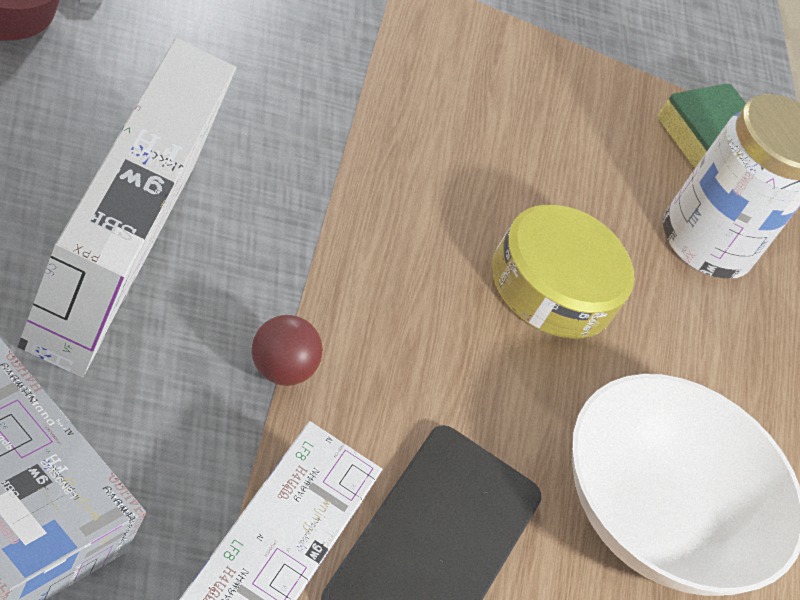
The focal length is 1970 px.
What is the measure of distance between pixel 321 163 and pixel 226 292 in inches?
5.32

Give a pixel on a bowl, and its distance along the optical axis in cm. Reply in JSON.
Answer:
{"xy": [685, 486], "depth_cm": 117.1}

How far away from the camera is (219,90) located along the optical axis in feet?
3.647

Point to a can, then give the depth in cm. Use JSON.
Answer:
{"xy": [562, 271], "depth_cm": 120.2}

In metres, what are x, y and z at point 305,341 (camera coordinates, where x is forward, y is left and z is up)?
(1.088, 0.052, -0.023)

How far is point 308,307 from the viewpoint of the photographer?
1.157 meters

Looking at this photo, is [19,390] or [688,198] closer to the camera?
[19,390]

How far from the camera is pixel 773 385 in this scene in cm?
126.0

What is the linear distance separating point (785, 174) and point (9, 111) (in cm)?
47.6

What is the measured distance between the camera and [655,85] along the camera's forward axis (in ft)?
4.626

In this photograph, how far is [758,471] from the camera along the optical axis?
45.95 inches

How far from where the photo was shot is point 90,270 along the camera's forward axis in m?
1.005

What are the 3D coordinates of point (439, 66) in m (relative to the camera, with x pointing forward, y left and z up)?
(1.336, -0.027, 0.158)

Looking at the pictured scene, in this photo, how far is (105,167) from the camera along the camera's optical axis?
1043 mm

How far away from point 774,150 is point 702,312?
122 millimetres

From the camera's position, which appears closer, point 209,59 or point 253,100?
point 209,59

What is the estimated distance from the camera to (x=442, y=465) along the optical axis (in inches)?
43.62

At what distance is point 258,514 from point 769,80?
637mm

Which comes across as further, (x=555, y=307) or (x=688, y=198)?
(x=688, y=198)
